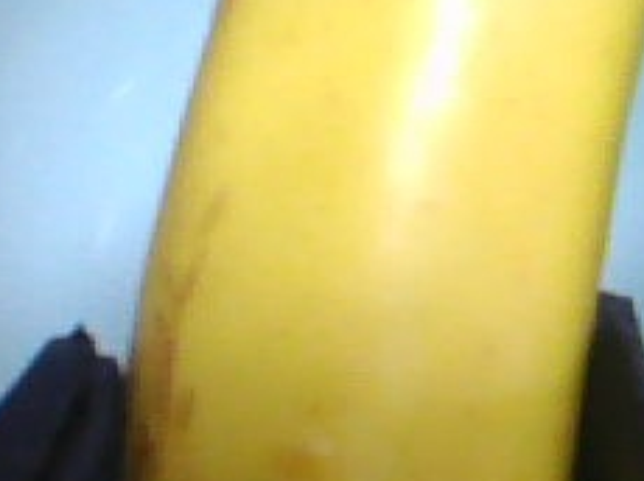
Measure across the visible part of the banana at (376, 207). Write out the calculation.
Real size ≈ 3.5 cm
Endpoints: (173, 177), (605, 241)
Size in pixels = sqrt((605 - 173)^2 + (241 - 177)^2) = 437 px
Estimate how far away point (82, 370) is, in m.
0.11
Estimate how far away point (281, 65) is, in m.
0.10
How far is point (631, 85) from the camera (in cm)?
11.2
